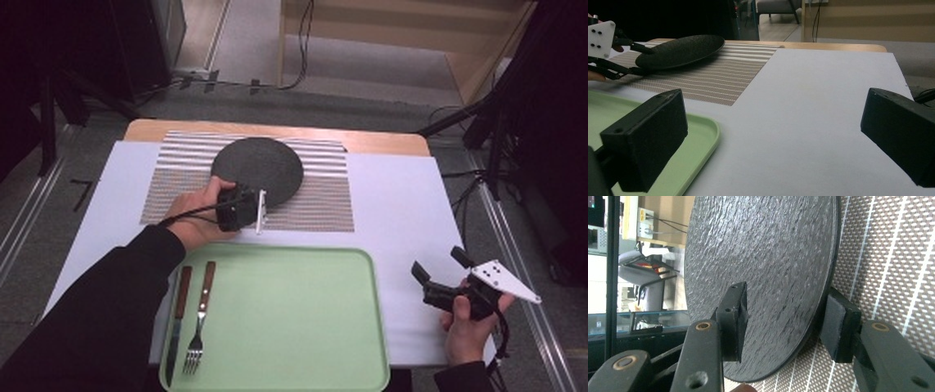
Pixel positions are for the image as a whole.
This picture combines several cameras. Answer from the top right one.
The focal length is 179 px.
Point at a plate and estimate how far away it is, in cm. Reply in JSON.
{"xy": [680, 50], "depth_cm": 46.3}
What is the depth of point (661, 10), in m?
1.287
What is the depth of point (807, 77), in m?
0.308
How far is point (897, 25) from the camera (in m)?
1.254
